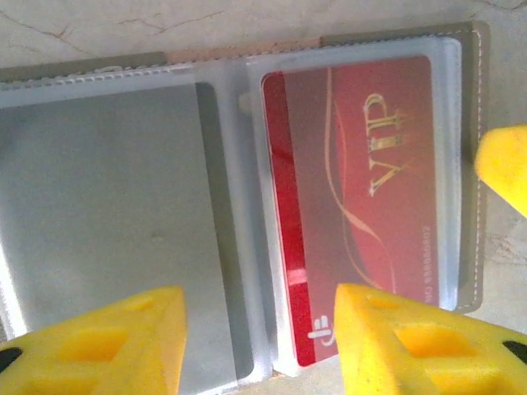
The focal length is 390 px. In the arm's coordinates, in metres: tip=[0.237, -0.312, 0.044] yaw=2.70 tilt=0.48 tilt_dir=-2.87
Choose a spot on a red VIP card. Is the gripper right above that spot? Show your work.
Red VIP card: pixel (352, 126)
Spot straight below the gripper: (238, 278)
Error right in the picture ≈ 0.033 m
Error up in the picture ≈ 0.040 m
Picture right, in the arm's axes = (cos(yaw), sin(yaw)) = (cos(2.70), sin(2.70)) = (-0.904, 0.427)
Picture up, in the arm's axes = (-sin(yaw), cos(yaw)) = (-0.427, -0.904)
Move = error right · picture right + error up · picture up = 0.033 · (-0.904, 0.427) + 0.040 · (-0.427, -0.904) = (-0.047, -0.022) m
Target = tip + move = (0.237, -0.312) + (-0.047, -0.022) = (0.190, -0.334) m
Distance to move = √((-0.047)² + (-0.022)²) = 0.052 m
Lined up (within 0.02 m)? 0.052 ≥ 0.02, so no
